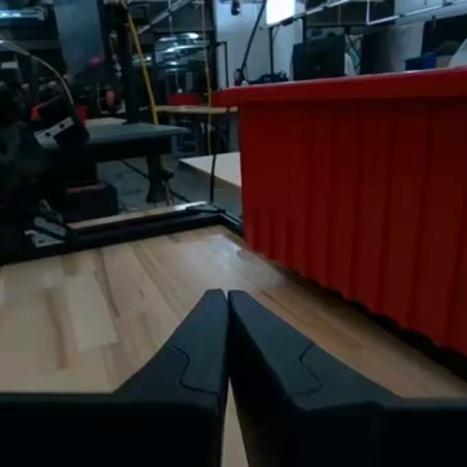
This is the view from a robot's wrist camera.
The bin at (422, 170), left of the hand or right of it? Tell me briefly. The bin at (422, 170) lies to the gripper's right.
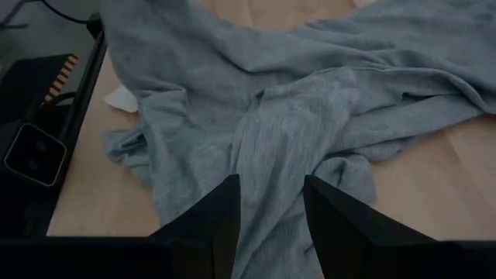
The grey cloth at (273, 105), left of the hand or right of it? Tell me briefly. The grey cloth at (273, 105) lies to the gripper's right.
